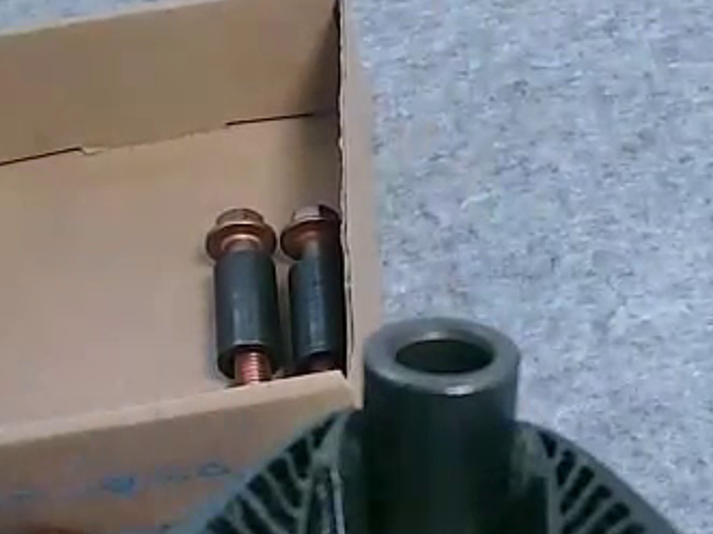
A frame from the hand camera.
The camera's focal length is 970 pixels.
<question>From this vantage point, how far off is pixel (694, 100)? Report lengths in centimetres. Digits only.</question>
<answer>31.4</answer>
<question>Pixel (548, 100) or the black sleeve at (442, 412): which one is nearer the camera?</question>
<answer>black sleeve at (442, 412)</answer>
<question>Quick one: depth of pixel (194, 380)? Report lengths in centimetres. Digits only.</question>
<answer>28.4</answer>
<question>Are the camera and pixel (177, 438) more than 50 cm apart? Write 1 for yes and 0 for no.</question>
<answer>0</answer>
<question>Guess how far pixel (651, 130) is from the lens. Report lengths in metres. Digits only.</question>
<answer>0.309</answer>
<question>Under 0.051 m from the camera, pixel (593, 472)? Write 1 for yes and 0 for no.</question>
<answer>0</answer>
